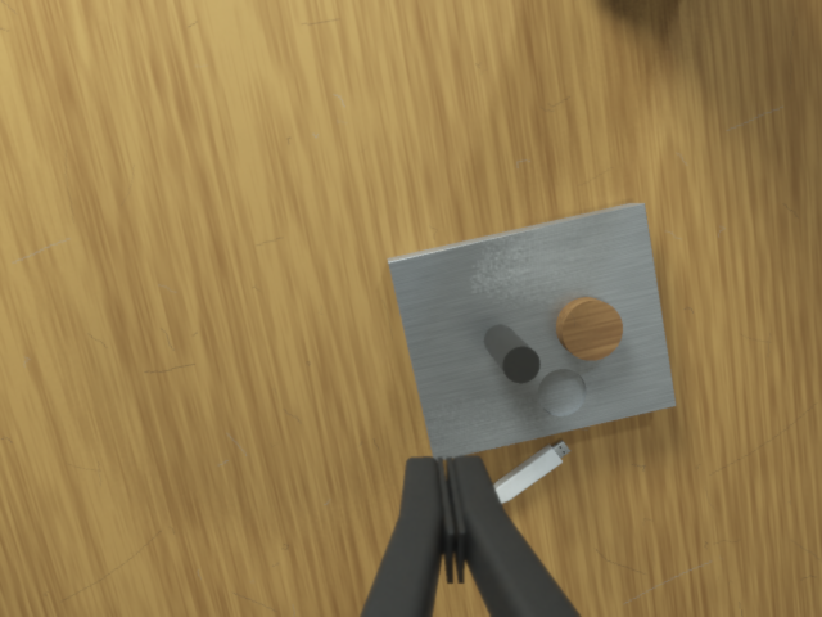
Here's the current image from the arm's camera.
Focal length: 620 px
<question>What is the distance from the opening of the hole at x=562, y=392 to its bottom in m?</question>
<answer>approx. 0.004 m</answer>
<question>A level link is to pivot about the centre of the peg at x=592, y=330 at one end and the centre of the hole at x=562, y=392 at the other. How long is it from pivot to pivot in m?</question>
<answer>approx. 0.036 m</answer>
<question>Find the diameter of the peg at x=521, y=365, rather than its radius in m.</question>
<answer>approx. 0.016 m</answer>
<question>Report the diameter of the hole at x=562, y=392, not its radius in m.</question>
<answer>approx. 0.025 m</answer>
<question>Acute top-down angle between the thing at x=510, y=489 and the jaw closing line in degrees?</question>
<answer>approx. 36°</answer>
